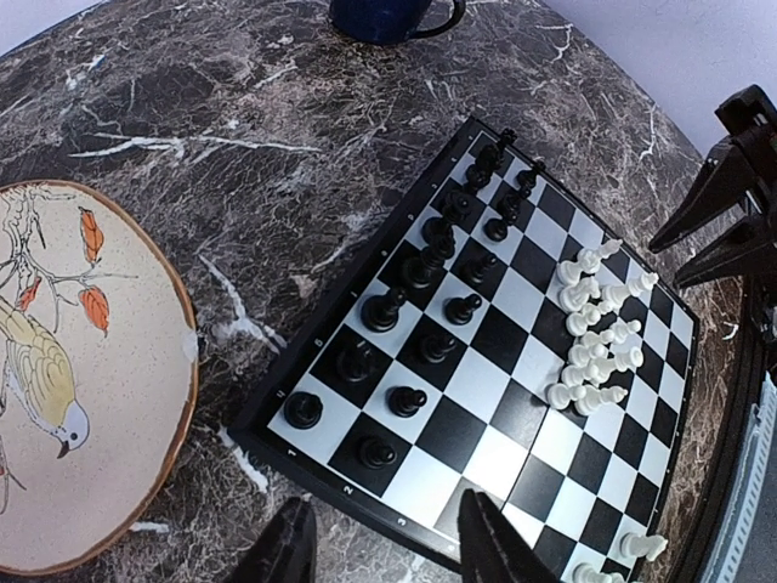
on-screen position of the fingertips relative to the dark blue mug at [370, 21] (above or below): Below.
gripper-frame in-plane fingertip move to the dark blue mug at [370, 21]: Left by 10 millimeters, up by 174 millimeters.
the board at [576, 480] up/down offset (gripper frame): Down by 104 millimeters.
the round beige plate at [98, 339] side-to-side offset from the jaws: Left by 142 millimeters.
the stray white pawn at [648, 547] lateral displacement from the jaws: Right by 168 millimeters.
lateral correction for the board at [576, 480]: Right by 117 millimeters.
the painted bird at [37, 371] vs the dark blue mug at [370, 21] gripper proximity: The painted bird.
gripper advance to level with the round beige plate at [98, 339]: 88 millimeters.
